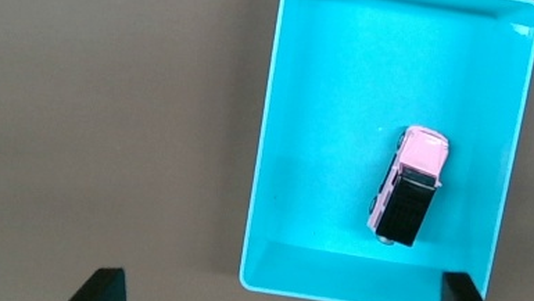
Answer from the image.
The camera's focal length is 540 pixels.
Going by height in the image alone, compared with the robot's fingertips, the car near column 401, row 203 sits higher.
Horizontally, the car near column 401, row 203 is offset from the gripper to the right.
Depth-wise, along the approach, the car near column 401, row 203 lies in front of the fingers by 387 millimetres.
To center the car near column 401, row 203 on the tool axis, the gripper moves 96 millimetres to the right and 106 millimetres down.
